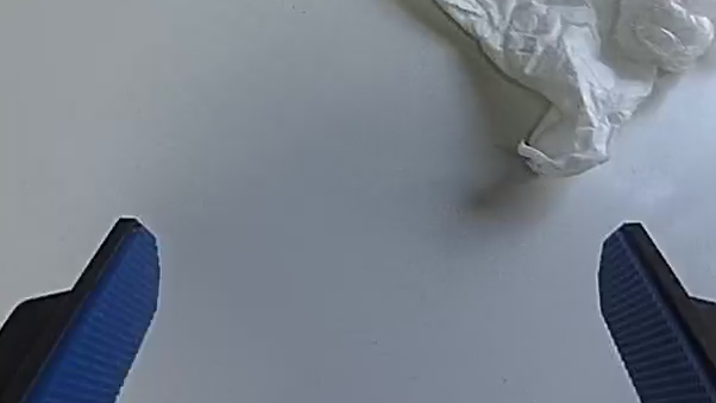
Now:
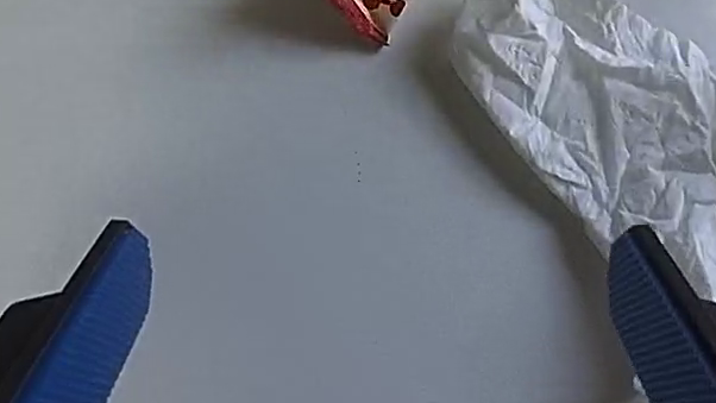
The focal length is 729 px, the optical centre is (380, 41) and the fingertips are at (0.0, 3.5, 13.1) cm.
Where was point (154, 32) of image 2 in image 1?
out of view
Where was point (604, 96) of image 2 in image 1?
out of view
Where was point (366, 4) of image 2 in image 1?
out of view
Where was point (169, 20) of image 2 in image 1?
out of view
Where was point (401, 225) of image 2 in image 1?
[335, 43]
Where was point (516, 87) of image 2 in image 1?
out of view
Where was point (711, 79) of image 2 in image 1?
out of view
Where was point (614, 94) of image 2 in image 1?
out of view
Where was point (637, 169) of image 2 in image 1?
[524, 3]
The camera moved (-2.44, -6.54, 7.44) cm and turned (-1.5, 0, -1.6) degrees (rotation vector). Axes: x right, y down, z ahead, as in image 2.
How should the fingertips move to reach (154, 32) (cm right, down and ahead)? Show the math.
In image 1: out of view, so can't triangulate
Depth by eye ≈ 24.9 cm
Right of the camera ≈ -8.0 cm
Down from the camera ≈ -0.3 cm
Offset = (right, down, depth) - fingertips = (-8.0, -0.3, 24.9) - (0.0, 3.5, 13.1) = (-8.0, -3.8, 11.8) cm
Between the fingers? no
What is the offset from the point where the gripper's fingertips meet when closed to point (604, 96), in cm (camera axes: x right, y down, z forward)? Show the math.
In image 1: out of view, so can't triangulate
Depth by eye ≈ 24.1 cm
Right of the camera ≈ 7.7 cm
Down from the camera ≈ 1.9 cm
Offset = (right, down, depth) - fingertips = (7.7, 1.9, 24.1) - (0.0, 3.5, 13.1) = (7.7, -1.6, 11.0) cm
Between the fingers? no
